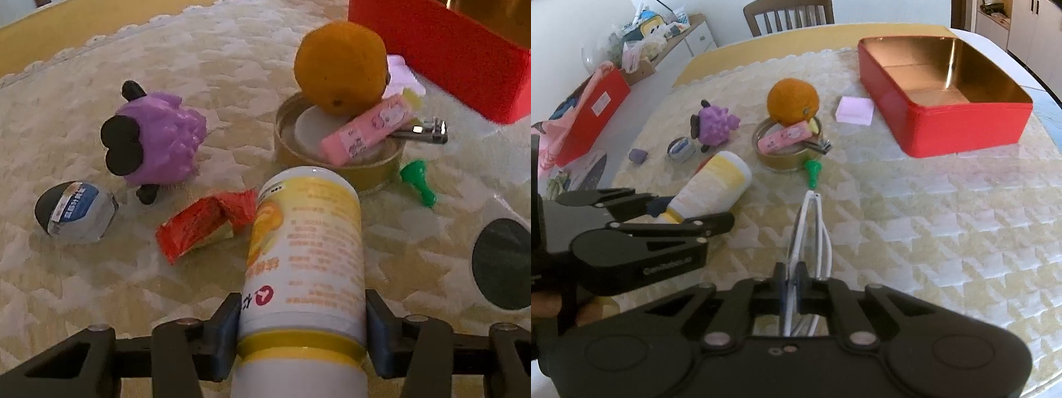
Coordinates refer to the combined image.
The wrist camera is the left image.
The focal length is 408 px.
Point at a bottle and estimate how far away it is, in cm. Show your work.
Position in the image: (306, 254)
Edges: (243, 290), (364, 292)
Span in pixels = √((364 − 243)² + (292 − 290)²) = 121 px
True span ≈ 4.1 cm
Depth = focal length × true span ÷ span in pixels = 408 × 4.1 ÷ 121 = 13.8 cm
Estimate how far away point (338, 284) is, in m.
0.131
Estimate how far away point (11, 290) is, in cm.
17.9
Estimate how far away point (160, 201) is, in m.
0.220
